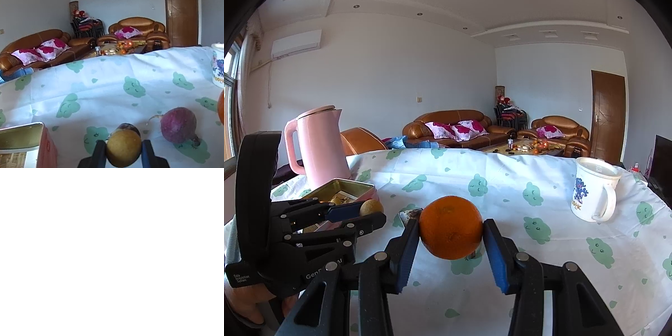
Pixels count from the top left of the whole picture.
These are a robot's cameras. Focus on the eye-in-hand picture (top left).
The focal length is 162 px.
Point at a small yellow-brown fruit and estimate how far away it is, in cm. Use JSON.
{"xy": [124, 147], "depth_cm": 10.7}
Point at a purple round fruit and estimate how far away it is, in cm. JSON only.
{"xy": [178, 125], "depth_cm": 18.9}
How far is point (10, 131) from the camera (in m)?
0.190
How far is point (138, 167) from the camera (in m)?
0.184
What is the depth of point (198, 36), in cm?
374.8
